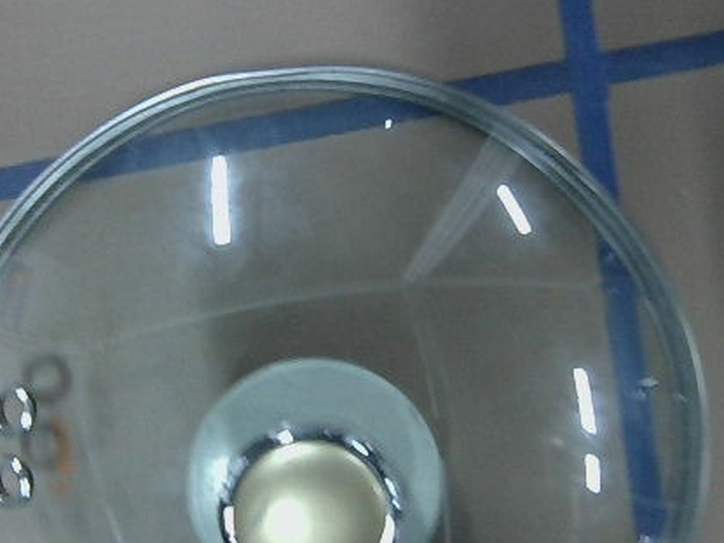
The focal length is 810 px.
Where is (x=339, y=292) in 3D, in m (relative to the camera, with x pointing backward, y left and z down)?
(-0.250, 0.007, 0.007)

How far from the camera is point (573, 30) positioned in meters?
0.25

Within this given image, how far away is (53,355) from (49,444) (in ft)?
0.09

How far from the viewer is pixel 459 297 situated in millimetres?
252

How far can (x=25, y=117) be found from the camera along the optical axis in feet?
0.80

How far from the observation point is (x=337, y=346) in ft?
0.82

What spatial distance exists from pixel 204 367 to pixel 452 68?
118mm

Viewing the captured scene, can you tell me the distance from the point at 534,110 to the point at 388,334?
8.0 centimetres

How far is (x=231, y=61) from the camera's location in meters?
0.25

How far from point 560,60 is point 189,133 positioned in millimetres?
114

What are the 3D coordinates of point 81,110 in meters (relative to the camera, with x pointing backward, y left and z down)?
(-0.245, 0.086, -0.049)

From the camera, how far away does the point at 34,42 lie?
0.800 feet

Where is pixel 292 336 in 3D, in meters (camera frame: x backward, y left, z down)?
(-0.250, 0.022, 0.020)

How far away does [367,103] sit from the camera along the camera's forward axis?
0.819 feet

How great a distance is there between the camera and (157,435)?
24.8 centimetres

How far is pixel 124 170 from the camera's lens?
24.6 centimetres

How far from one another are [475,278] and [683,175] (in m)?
0.07

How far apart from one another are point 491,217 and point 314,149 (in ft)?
0.19
